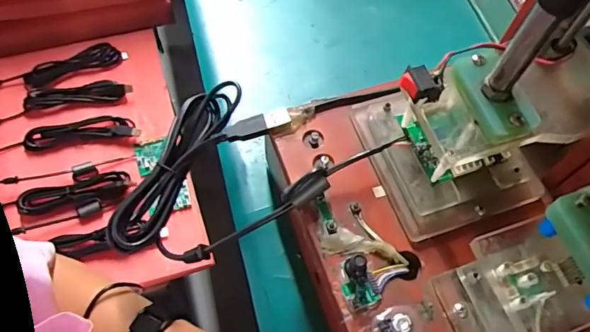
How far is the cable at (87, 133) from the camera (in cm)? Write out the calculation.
Endpoints: (22, 141), (134, 124)
Real size ≈ 16.9 cm
Apparent size = sqrt((134 - 22)^2 + (141 - 124)^2) = 113 px
Focal length ≈ 480 px
Distance from the camera = focal length * real size / apparent size = 480 * 16.9 / 113 = 71.8 cm
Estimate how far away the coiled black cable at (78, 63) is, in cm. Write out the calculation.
Endpoints: (23, 80), (120, 51)
Real size ≈ 16.2 cm
Apparent size = sqrt((120 - 23)^2 + (80 - 51)^2) = 101 px
Distance from the camera = focal length * real size / apparent size = 480 * 16.2 / 101 = 77.0 cm
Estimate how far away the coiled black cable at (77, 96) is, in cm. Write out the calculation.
Endpoints: (23, 100), (132, 89)
Real size ≈ 17.1 cm
Apparent size = sqrt((132 - 23)^2 + (100 - 89)^2) = 110 px
Distance from the camera = focal length * real size / apparent size = 480 * 17.1 / 110 = 74.6 cm
